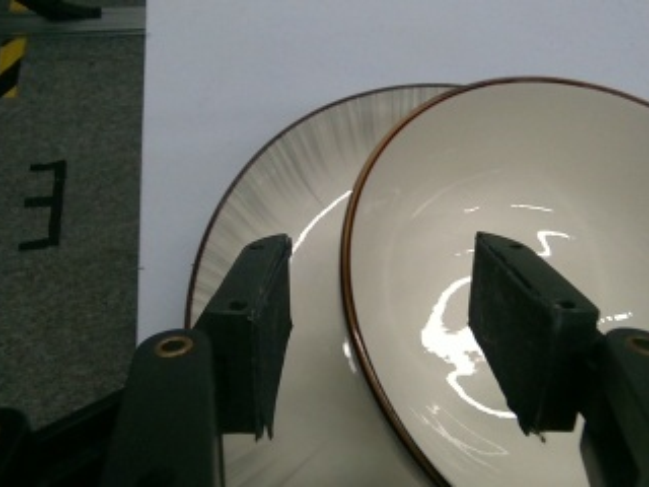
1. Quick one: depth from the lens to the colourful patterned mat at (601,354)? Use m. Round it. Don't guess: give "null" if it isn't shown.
null
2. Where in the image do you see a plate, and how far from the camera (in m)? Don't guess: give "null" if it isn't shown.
(299,203), 0.17 m
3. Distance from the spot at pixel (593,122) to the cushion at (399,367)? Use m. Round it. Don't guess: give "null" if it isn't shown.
null
